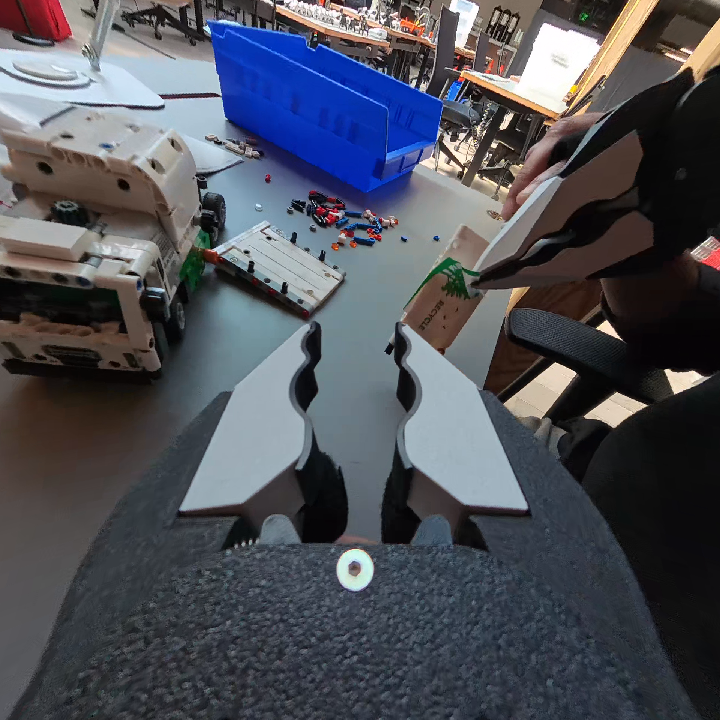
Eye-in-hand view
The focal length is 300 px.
Query: which of the blue bin at (327,117) and the flat white panel at (280,269) does the camera see from farther away
Result: blue bin
Query: Say the depth of the tabletop at (233,350). I need it in centimeters.
Result: 21.3
Query: For this image, determine the depth of the white toy truck at (97,233). I need it in centimeters.
Result: 14.6
Query: Which one is more in the foreground, the point at (416,182) or the point at (717,539)?
Result: point at (717,539)
